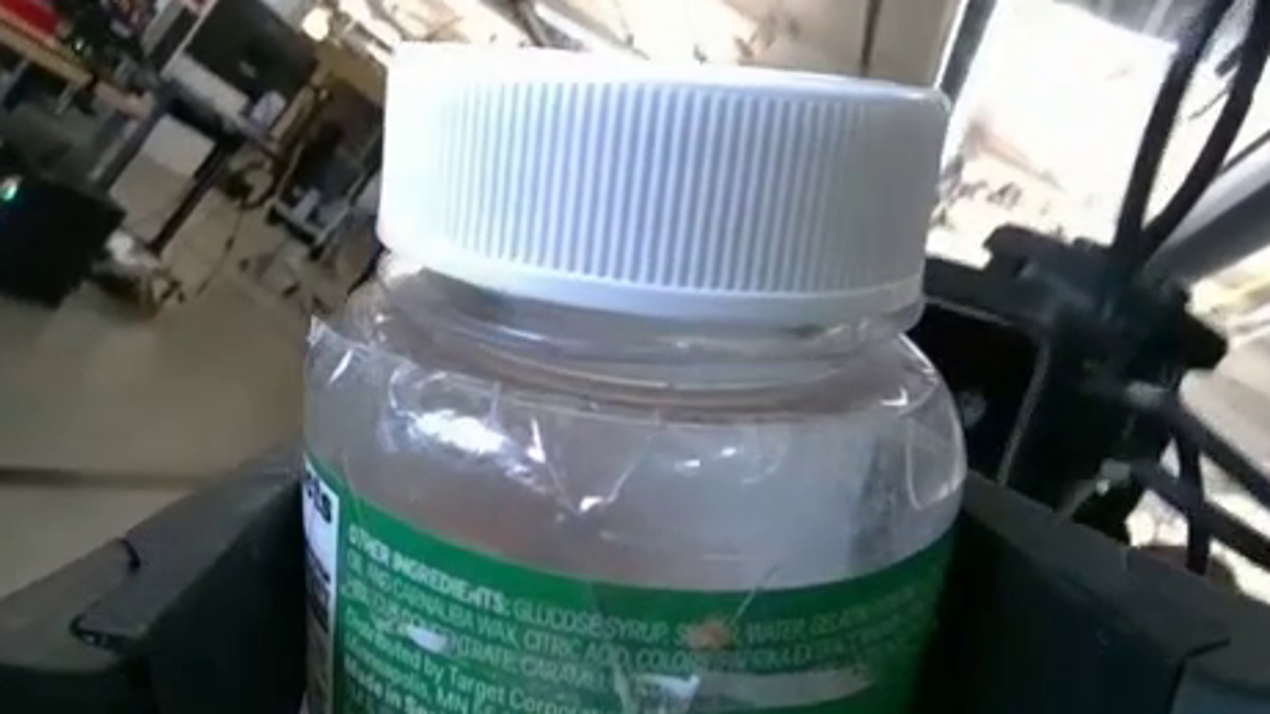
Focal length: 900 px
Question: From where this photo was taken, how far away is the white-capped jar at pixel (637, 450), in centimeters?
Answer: Its depth is about 6.4 centimeters.

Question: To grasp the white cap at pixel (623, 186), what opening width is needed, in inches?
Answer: I'd estimate 0.7 inches.

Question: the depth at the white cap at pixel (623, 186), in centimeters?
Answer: I'd say 6.4 centimeters.

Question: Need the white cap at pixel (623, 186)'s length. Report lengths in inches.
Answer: It's about 1.8 inches long.

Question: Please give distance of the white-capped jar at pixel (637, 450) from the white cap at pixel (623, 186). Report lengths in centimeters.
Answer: I'd say 1.9 centimeters.

